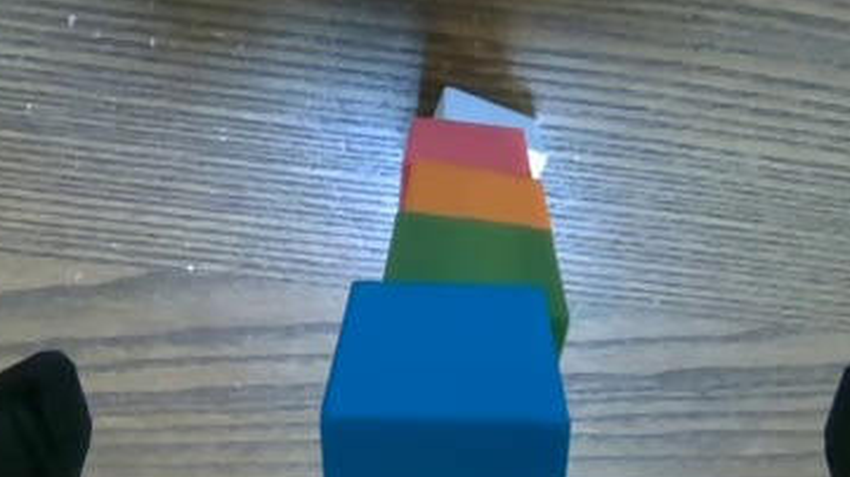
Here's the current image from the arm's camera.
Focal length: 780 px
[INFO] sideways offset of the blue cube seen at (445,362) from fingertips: 1mm left
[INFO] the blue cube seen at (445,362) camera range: 93mm
